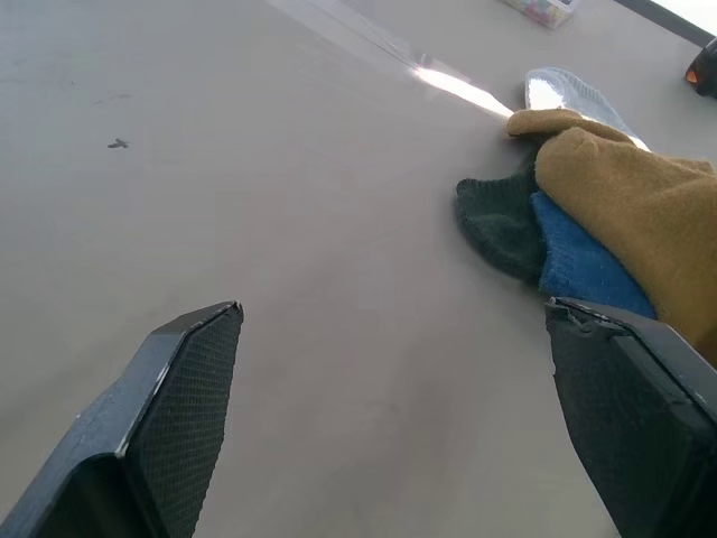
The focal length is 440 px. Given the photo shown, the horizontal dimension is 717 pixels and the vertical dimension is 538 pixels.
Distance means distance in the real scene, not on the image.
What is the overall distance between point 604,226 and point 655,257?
2.8 centimetres

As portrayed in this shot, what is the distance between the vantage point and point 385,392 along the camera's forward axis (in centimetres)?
16.7

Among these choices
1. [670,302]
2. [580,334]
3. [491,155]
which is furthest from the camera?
[491,155]

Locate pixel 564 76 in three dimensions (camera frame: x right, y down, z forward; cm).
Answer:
(18.1, -16.5, 37.6)

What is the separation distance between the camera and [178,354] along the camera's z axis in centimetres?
7.0

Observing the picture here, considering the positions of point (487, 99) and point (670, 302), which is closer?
point (670, 302)

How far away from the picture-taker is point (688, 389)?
0.060 m

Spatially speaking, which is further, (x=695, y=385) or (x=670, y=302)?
(x=670, y=302)

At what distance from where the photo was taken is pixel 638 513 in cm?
6.6

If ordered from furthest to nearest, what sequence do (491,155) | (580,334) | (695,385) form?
(491,155) → (580,334) → (695,385)

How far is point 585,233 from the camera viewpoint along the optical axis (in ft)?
0.793

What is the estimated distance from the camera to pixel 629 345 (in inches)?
2.78

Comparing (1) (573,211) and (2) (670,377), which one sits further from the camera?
(1) (573,211)

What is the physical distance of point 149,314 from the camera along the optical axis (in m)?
0.169

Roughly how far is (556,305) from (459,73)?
1.026 feet

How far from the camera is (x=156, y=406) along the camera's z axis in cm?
6.2

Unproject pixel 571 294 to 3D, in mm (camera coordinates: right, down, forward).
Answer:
(110, 13, 222)

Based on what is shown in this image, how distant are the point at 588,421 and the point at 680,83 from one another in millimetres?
544

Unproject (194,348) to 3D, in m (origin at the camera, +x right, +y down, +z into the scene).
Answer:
(-0.027, 0.013, 0.074)

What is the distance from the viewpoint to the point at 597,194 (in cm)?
23.2

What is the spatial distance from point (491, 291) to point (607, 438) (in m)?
0.154

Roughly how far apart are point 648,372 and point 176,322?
0.264 feet

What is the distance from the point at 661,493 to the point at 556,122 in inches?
10.66
